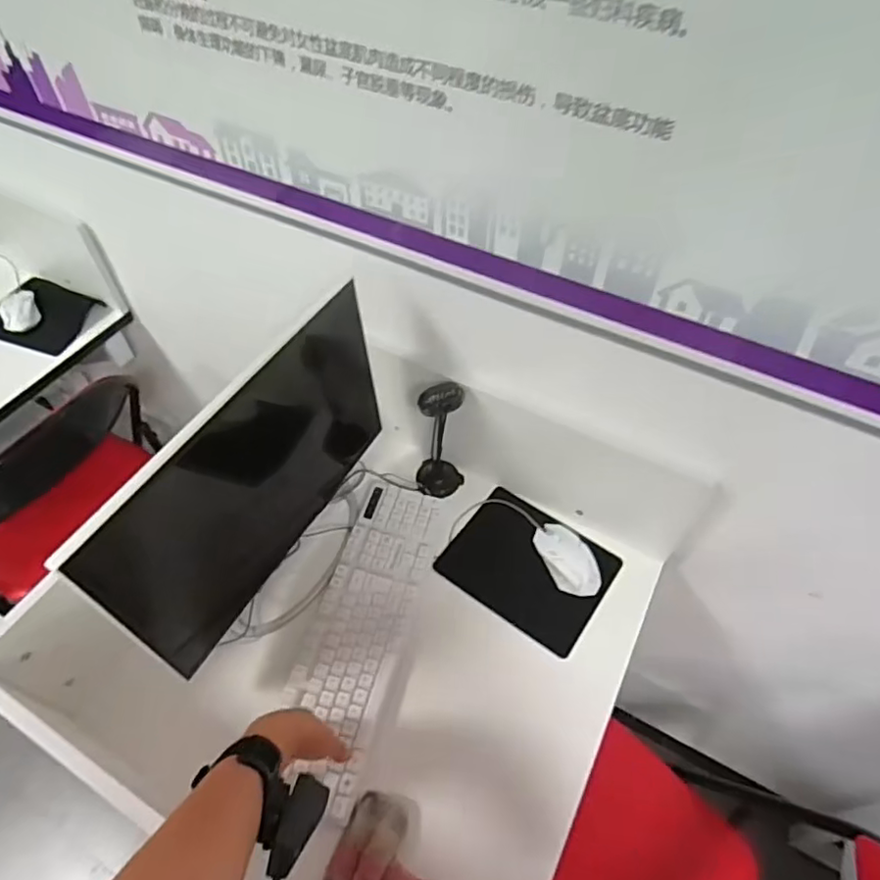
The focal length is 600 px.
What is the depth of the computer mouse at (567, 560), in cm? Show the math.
Edge pixels: (548, 523), (590, 597)
Physical span ≈ 12.3 cm
Span in pixels = √((590 - 548)² + (597 - 523)²) = 85 px
Depth = focal length × physical span / span in pixels = 600 × 12.3 / 85 = 86.8 cm
